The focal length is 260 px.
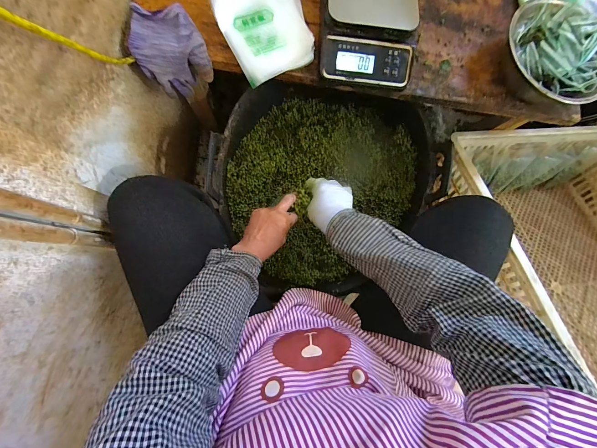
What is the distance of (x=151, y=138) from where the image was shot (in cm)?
53.4

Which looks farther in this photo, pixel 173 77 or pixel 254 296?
pixel 173 77

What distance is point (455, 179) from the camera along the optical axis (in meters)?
0.576

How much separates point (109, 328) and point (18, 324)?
7.21 inches

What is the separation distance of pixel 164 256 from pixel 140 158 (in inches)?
9.84

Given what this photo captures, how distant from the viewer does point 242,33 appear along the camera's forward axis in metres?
0.401

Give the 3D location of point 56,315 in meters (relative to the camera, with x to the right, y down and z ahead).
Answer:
(-0.307, 0.117, 0.331)

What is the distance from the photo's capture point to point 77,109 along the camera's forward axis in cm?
33.7

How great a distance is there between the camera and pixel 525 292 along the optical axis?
0.429 metres

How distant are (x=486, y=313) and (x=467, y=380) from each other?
2.61 inches

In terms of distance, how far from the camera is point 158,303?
0.359m

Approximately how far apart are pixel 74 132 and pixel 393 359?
528 mm

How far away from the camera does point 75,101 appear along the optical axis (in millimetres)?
332

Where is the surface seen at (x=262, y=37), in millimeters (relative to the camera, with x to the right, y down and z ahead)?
(-57, -291, 408)

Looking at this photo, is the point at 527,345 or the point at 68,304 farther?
the point at 68,304

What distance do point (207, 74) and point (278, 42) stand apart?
0.410 feet

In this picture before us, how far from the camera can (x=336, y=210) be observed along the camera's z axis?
40.6 cm

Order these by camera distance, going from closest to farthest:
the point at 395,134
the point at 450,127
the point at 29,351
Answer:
1. the point at 29,351
2. the point at 395,134
3. the point at 450,127

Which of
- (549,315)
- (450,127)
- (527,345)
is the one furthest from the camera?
(450,127)

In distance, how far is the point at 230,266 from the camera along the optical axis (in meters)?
0.361

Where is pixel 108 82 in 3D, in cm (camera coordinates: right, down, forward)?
(-28.8, -21.4, 39.5)

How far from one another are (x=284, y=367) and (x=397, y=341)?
7.13 inches

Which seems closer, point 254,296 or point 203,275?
point 203,275
